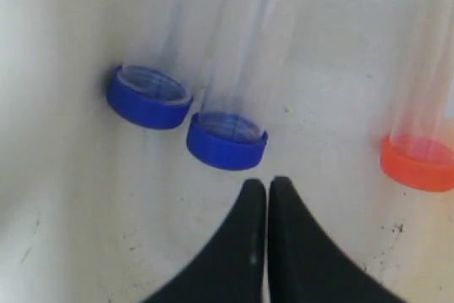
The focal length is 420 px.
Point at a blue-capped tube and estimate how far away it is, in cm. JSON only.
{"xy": [227, 140], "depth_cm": 16.8}
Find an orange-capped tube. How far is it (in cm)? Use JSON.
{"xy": [423, 162], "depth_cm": 17.8}
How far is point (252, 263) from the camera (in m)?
0.07
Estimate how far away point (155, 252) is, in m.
0.22
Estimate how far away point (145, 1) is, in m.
0.18
